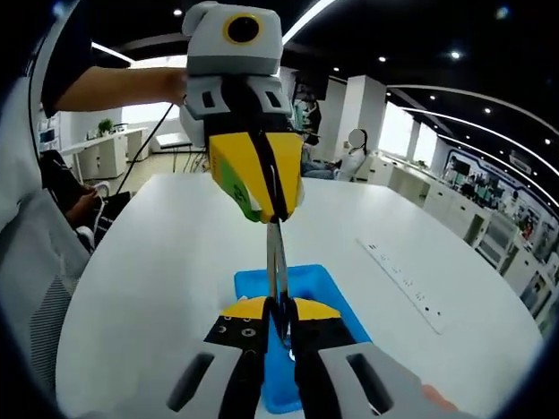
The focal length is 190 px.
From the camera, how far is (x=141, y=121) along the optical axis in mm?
3034

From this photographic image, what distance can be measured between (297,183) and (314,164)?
2.33m

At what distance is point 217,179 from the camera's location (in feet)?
0.33

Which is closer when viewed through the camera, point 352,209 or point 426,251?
point 426,251

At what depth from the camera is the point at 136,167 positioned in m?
2.71

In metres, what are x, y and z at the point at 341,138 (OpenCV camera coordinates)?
(1.376, -1.588, 3.835)

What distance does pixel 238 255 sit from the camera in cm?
31.6

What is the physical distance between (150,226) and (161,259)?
0.11 meters

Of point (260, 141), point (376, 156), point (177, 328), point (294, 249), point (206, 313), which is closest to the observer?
point (260, 141)

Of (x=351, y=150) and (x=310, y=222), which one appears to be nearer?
(x=310, y=222)

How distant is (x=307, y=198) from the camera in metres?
0.60

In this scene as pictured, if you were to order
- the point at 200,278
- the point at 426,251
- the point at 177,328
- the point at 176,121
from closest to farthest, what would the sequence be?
the point at 177,328
the point at 200,278
the point at 426,251
the point at 176,121

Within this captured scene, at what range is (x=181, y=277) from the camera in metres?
0.24

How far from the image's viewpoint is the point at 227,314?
8.0 cm

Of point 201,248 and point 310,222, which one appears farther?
point 310,222

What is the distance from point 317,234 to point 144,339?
384 mm

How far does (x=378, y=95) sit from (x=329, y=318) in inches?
175.37

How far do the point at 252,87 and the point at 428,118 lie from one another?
6.31 metres

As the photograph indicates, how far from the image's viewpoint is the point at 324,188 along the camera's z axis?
0.72 m

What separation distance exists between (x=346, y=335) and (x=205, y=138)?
0.12 meters

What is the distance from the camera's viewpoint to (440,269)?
33.9cm

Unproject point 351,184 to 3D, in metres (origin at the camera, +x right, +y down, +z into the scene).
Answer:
(0.342, -0.118, 0.849)

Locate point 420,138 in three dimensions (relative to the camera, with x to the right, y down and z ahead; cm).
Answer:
(428.0, -219.8, 427.3)
